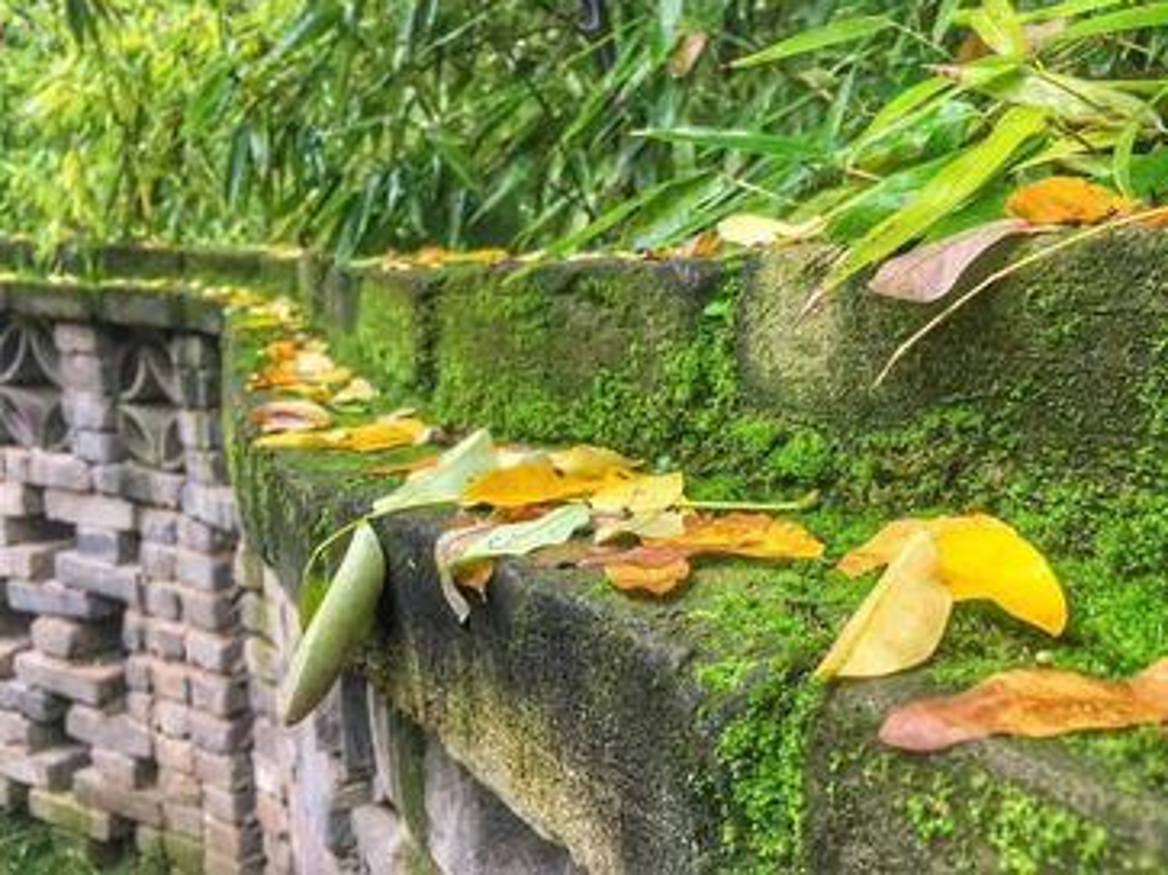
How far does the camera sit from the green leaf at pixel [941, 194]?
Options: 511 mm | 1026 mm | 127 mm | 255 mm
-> 1026 mm
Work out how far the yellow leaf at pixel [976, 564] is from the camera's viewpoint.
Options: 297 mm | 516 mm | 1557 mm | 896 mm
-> 896 mm
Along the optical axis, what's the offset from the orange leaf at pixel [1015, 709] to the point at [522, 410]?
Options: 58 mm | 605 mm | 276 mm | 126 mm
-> 605 mm
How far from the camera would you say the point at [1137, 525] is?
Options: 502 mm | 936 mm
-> 936 mm
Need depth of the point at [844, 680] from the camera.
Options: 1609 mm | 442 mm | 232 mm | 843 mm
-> 843 mm
